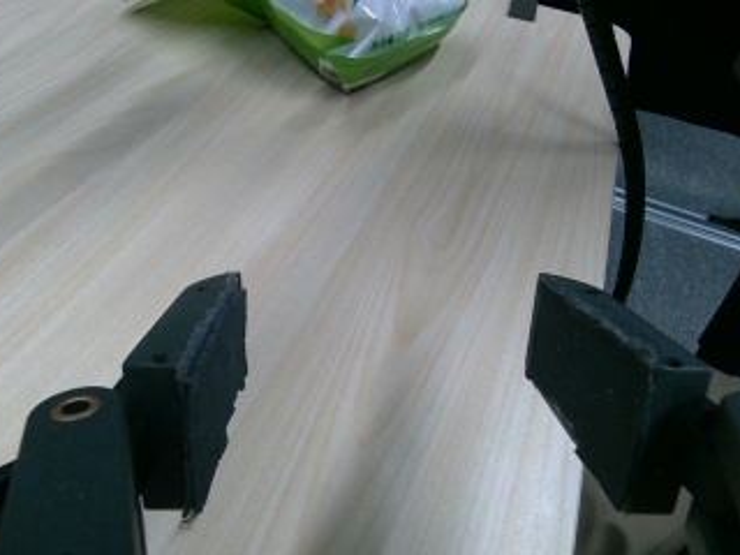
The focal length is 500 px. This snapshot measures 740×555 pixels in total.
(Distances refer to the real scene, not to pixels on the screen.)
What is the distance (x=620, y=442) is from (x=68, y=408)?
3.14 inches

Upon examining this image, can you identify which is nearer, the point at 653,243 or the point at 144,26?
the point at 144,26

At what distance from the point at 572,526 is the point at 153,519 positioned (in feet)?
0.401

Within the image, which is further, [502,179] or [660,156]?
[660,156]

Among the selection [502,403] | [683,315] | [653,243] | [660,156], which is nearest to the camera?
[502,403]

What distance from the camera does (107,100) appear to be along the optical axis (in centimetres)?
26.2

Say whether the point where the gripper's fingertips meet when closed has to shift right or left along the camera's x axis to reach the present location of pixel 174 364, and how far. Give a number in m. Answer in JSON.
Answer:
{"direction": "left", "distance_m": 0.031}

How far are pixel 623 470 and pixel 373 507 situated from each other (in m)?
0.090

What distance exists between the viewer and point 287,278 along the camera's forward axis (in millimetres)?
200

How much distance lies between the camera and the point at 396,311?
0.196 metres

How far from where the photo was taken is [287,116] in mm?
270

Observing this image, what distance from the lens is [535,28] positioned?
0.378 m

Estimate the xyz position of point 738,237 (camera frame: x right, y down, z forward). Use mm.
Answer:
(892, -98, 1253)

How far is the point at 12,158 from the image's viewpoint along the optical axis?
0.739 ft

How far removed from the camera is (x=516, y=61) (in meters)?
0.341

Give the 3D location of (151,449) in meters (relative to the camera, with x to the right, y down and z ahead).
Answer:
(-0.031, 0.024, 0.068)

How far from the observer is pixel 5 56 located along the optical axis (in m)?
0.278

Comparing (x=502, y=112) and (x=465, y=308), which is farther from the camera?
(x=502, y=112)

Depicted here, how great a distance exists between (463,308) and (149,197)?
145 millimetres

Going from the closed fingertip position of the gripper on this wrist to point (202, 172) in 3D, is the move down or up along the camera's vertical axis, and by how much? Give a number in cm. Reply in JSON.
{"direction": "up", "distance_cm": 5.8}

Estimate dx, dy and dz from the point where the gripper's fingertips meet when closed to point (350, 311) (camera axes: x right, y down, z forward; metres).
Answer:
(-0.012, 0.005, 0.079)

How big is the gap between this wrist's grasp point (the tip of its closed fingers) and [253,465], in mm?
74

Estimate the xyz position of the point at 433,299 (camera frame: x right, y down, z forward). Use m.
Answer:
(0.025, 0.009, 0.201)

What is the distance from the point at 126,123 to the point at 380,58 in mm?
141

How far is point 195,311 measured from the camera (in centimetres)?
8.4

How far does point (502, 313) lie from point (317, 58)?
17.7cm

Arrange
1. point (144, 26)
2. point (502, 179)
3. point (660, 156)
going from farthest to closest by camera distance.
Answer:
1. point (660, 156)
2. point (144, 26)
3. point (502, 179)
